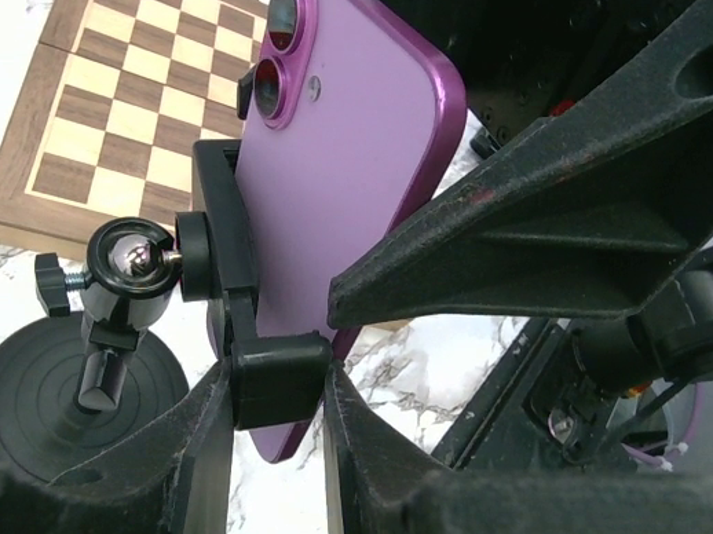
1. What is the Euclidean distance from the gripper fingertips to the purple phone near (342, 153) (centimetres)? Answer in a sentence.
The Euclidean distance from the gripper fingertips to the purple phone near (342, 153) is 6.2 centimetres.
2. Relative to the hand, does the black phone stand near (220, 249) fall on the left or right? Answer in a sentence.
To grasp the black phone stand near (220, 249), the jaws have to slide left.
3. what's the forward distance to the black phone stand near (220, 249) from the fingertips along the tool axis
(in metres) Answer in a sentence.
In the gripper's forward direction, the gap from the tips to the black phone stand near (220, 249) measures 0.026 metres.
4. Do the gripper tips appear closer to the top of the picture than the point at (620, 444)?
Yes.
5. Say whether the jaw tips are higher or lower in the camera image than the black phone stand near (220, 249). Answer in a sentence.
The jaw tips are lower in the camera image.
